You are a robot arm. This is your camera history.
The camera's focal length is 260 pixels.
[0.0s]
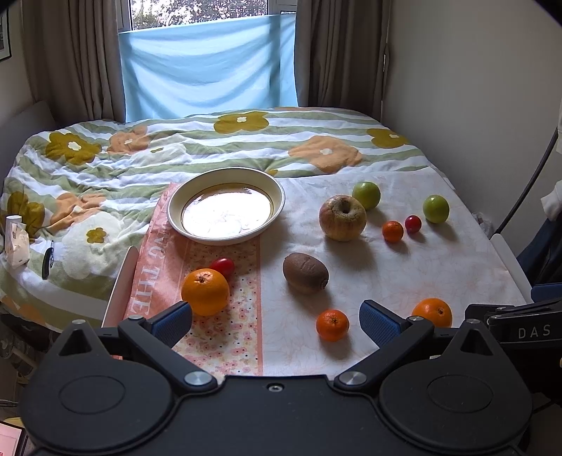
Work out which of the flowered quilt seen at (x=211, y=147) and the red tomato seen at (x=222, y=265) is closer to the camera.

the red tomato

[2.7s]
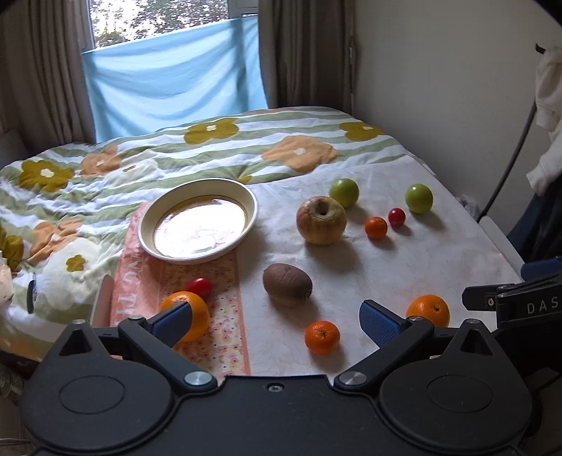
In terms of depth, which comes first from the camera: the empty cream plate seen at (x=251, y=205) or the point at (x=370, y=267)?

the point at (x=370, y=267)

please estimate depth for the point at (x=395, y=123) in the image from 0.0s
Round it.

52 in

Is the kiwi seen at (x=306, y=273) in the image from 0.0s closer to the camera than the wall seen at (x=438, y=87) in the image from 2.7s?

yes

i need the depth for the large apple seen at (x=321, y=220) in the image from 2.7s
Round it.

14 in

